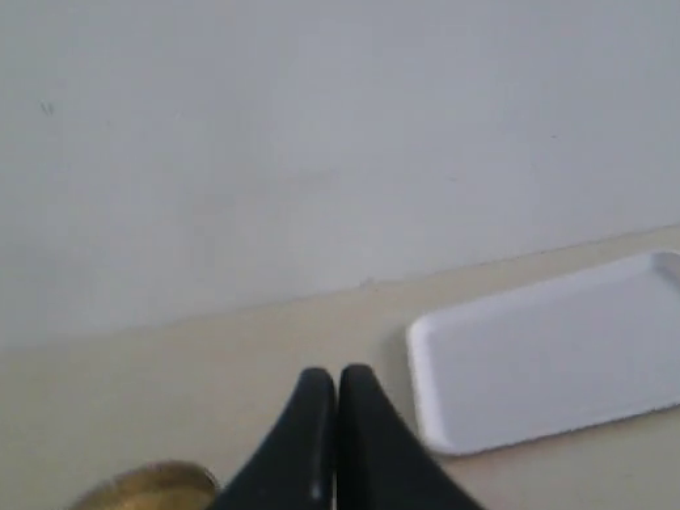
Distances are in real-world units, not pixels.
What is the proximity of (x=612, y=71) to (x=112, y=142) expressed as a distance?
0.528 m

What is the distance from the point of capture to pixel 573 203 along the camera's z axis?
66.4 cm

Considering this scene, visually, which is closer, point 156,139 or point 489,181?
point 489,181

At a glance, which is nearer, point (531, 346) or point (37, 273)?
point (531, 346)

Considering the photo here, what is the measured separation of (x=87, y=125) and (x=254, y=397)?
361 millimetres

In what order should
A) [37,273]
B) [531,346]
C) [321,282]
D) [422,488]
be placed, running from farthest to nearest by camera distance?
[37,273], [321,282], [531,346], [422,488]

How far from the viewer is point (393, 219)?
2.338 feet

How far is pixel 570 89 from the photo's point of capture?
60.8cm

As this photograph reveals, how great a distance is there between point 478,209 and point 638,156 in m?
0.159

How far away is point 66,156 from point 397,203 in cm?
38.9

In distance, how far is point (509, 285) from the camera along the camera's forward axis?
666 mm

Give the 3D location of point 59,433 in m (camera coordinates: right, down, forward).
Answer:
(-0.295, 0.187, 0.688)

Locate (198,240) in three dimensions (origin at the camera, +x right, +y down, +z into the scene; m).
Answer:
(-0.171, -0.017, 0.778)

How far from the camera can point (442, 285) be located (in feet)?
2.327

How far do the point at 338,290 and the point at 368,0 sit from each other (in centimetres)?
33.0

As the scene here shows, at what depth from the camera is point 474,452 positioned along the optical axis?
477 millimetres

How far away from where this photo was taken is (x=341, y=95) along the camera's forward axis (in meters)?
0.653

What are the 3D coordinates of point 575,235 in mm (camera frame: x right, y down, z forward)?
(247, -21, 681)

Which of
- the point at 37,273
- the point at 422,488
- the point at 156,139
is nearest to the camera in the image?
the point at 422,488

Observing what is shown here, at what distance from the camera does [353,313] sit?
71.5cm

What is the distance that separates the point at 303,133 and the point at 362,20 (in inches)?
5.18

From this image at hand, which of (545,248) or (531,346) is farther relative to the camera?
(545,248)

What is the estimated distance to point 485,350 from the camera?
22.82 inches
